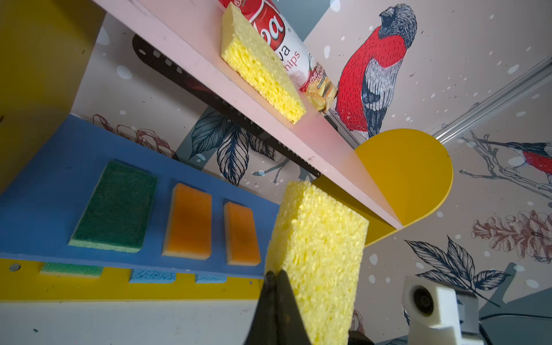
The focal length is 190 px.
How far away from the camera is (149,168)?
1.142 ft

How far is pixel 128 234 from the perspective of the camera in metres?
0.253

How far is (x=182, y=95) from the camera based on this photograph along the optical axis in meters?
0.416

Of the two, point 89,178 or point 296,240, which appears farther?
point 89,178

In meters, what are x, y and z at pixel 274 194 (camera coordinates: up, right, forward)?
(-0.092, 0.000, 0.732)

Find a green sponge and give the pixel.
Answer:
(116, 205)

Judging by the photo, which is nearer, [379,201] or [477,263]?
[379,201]

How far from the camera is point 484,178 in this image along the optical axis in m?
0.567

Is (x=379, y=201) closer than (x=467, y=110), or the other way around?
(x=379, y=201)

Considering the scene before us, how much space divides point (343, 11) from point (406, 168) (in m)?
0.316

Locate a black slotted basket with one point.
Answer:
(227, 110)

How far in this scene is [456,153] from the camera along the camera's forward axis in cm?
63.7

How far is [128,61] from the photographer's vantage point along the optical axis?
35.2cm

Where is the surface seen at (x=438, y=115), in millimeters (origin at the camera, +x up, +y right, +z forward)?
(159, 526, 622)

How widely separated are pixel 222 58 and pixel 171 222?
0.861 feet

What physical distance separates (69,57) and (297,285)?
0.299 metres

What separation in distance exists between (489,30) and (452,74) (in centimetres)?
9.9

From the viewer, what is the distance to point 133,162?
33.2cm

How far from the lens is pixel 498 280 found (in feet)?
1.587
